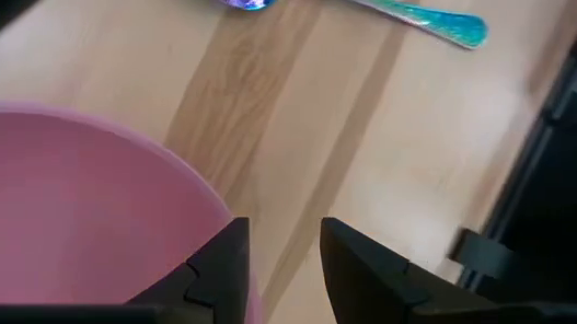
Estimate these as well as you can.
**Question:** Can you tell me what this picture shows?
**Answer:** A close view of a light wooden surface with a pink bowl, shiny iridescent utensils near the top and a black object on the right, seen past dark gripper fingers.

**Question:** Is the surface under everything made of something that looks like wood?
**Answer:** Yes, it looks like wood.

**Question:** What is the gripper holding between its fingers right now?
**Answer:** Nothing, the gap is empty.

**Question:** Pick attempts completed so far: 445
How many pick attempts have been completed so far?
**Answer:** 445 pick attempts have been completed so far.

**Question:** Given the gripper's current pointing direction, how far ahead of the fingertips is the pink bowl seen at <46, 215>?
**Answer:** 2.1 inches

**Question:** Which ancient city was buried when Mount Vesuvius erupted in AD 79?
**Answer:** Pompeii

